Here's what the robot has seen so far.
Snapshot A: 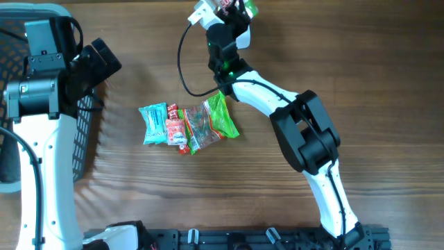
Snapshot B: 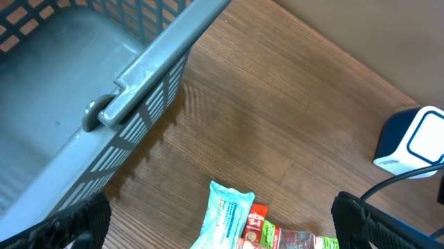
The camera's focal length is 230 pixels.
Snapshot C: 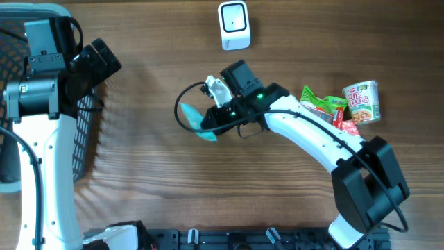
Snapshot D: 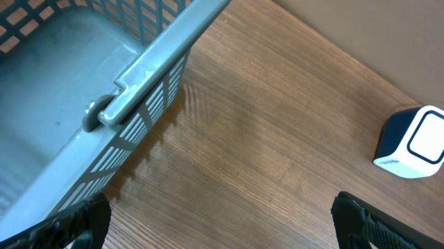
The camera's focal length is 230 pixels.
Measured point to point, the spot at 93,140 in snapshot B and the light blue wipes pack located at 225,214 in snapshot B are 267 mm apart.
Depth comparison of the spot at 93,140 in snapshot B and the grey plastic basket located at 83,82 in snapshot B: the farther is the grey plastic basket located at 83,82 in snapshot B.
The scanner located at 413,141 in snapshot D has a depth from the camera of 392 mm.
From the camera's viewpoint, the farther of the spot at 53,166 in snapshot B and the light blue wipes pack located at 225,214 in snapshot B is the light blue wipes pack located at 225,214 in snapshot B.
